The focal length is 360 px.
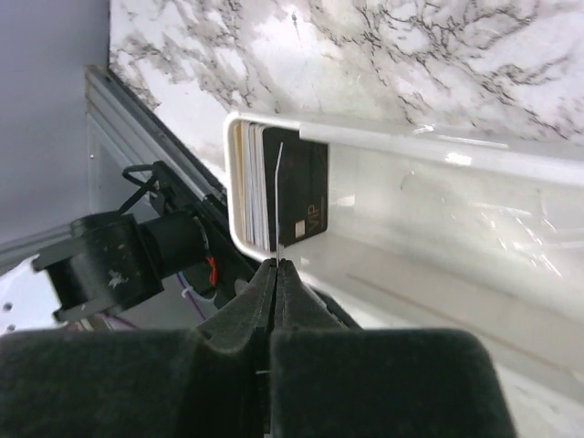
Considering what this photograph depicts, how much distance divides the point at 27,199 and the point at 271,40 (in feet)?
1.635

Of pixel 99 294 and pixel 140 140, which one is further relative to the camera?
pixel 140 140

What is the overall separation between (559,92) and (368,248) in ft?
0.446

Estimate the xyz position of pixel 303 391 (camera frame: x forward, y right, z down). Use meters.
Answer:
(0.030, 0.001, 0.014)

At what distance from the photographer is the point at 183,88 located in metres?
0.352

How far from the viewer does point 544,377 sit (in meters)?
0.152

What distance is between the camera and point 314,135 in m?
0.183

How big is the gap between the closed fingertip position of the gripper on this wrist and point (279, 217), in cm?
9.5

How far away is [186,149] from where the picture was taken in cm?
38.6

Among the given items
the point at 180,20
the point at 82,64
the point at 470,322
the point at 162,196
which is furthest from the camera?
the point at 82,64

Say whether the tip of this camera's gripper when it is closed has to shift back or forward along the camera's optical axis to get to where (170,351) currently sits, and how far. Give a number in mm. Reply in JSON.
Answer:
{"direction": "back", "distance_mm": 116}

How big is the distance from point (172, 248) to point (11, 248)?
1.305 ft

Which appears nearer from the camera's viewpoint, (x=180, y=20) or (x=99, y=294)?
(x=99, y=294)

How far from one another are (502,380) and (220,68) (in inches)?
11.71

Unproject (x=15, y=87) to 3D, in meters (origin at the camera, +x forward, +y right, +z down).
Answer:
(0.439, -0.348, -0.167)

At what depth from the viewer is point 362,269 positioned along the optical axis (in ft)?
0.745

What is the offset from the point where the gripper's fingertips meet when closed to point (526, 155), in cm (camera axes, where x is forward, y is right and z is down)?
(-2.2, 8.9, -4.3)

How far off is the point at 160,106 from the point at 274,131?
23.5 centimetres

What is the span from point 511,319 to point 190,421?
0.194m

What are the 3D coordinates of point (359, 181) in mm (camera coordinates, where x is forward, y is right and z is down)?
(242, 44, -27)

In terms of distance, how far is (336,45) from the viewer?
227 millimetres

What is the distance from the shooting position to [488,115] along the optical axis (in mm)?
182

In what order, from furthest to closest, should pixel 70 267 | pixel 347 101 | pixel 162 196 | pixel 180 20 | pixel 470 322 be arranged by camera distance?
pixel 162 196, pixel 180 20, pixel 70 267, pixel 347 101, pixel 470 322

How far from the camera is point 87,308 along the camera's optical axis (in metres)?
0.292

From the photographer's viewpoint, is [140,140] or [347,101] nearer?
[347,101]

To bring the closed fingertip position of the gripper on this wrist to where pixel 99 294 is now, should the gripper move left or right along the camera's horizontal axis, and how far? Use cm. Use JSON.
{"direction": "left", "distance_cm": 15.6}

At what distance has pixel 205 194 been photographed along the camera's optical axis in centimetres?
39.2
